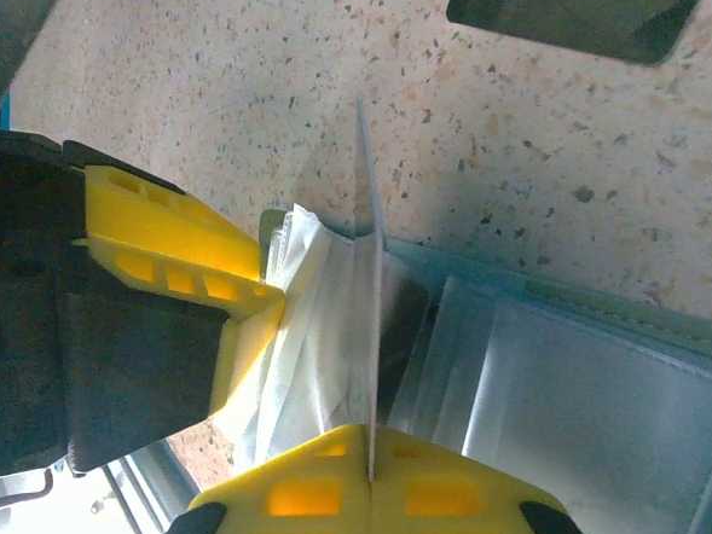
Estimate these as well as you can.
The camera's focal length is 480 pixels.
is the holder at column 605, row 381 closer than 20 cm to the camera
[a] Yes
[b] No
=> [a]
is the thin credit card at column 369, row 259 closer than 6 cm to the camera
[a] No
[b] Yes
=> [a]
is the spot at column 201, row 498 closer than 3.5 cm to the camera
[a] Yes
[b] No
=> [b]
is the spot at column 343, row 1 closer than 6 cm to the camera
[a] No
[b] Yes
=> [a]
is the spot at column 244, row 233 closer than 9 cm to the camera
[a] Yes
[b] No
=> [b]
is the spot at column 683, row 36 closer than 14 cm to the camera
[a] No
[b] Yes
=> [b]
